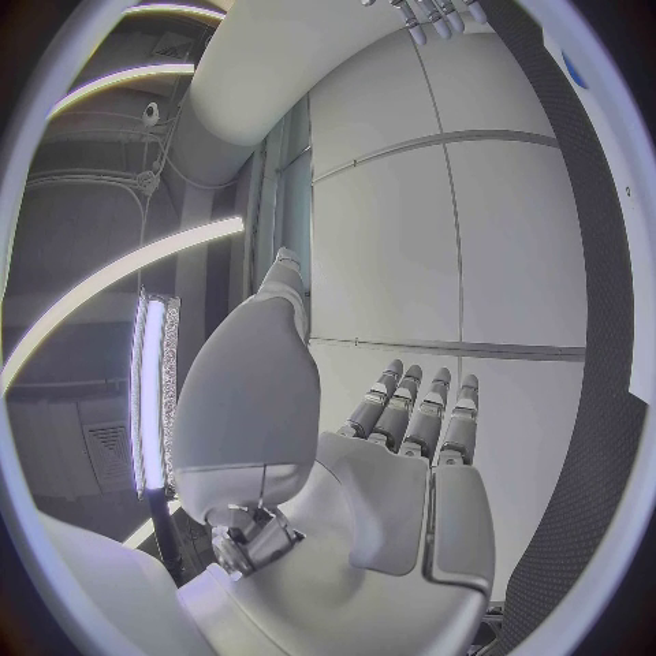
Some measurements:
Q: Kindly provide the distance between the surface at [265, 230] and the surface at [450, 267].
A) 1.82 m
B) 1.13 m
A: A)
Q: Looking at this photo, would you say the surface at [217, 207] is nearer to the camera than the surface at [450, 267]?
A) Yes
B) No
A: B)
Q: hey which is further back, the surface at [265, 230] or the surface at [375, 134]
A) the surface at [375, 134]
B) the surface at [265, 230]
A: B)
